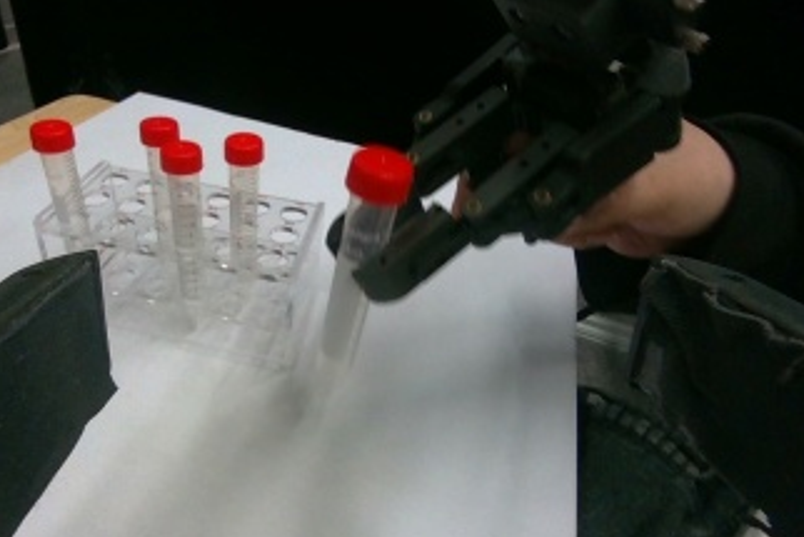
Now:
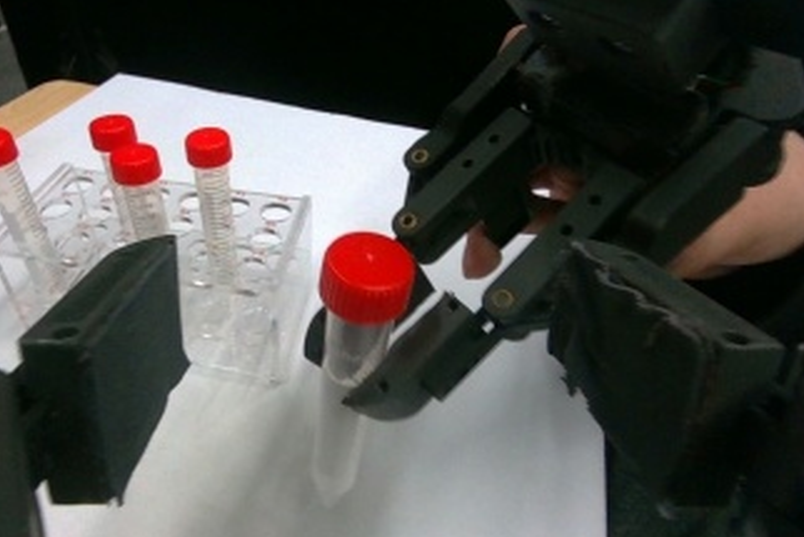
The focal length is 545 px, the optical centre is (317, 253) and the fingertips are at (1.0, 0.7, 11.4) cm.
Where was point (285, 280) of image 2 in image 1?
[299, 276]
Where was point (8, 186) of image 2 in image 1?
[64, 170]
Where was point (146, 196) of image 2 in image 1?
[185, 188]
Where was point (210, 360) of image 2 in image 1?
[226, 343]
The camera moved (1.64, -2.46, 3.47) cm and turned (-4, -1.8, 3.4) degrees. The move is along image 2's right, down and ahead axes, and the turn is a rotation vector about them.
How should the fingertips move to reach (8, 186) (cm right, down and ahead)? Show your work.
In image 1: (64, 170)
Lens distortion: small
Corrected for the turn = (64, 170) rotated by (4, 1.8, -3.4) degrees = (76, 147)
Shift in x = 76 - 8 = 68 px
Pixels from centre = 76 - 317 = -241 px
Depth = (focal length × move right - pixels from centre × move ahead) / shift = (545 × 1.64 - (-241) × 3.47) / 68 = (893.8 - (-836.27)) / 68 = 1730.07 / 68 = 25.4 cm
Right of the camera = (x - centre x) × depth / focal length = (8 - 317) × 25.4 / 545 = -14.4 cm
Down from the camera = (y - centre y) × depth / focal length = (186 - 253) × 25.4 / 545 = -3.1 cm
Offset = (right, down, depth) - fingertips = (-14.4, -3.1, 25.4) - (1.0, 0.7, 11.4) = (-15.4, -3.8, 14.0) cm
Is that point where the fingertips would close? no
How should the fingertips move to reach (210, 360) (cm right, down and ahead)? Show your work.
In image 1: (226, 343)
Lens distortion: small
Corrected for the turn = (226, 343) rotated by (4, 1.8, -3.4) degrees = (249, 309)
Shift in y = 309 - 360 = -51 px
Pixels from centre = 309 - 253 = 56 px
Depth = (focal length × move down - pixels from centre × move ahead) / shift = (545 × (-2.46) - 56 × 3.47) / (-51) = (-1340.7 - 194.32) / (-51) = -1535.02 / (-51) = 30.1 cm
Right of the camera = (x - centre x) × depth / focal length = (210 - 317) × 30.1 / 545 = -5.9 cm
Down from the camera = (y - centre y) × depth / focal length = (360 - 253) × 30.1 / 545 = 5.9 cm
Offset = (right, down, depth) - fingertips = (-5.9, 5.9, 30.1) - (1.0, 0.7, 11.4) = (-6.9, 5.2, 18.7) cm
Is that point where the fingertips would close? no
